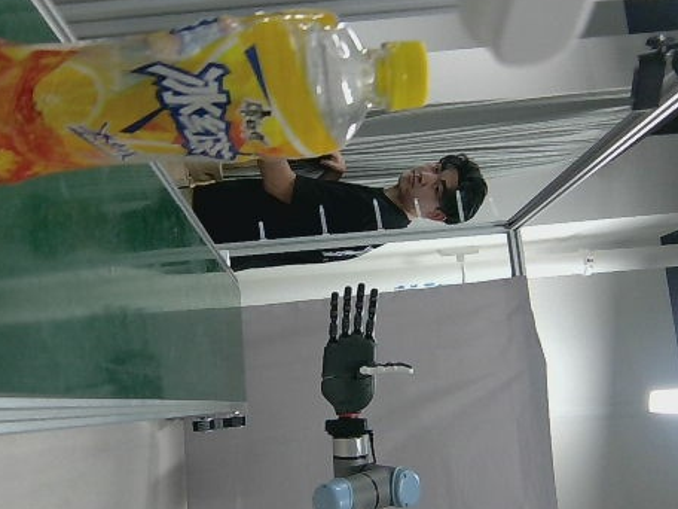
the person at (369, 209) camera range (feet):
6.5
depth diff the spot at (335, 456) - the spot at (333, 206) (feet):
-1.8
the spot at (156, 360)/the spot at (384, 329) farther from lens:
spot at (384, 329)
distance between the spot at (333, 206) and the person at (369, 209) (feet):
0.4
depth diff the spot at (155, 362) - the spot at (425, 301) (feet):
-3.8
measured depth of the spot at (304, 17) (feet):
0.9
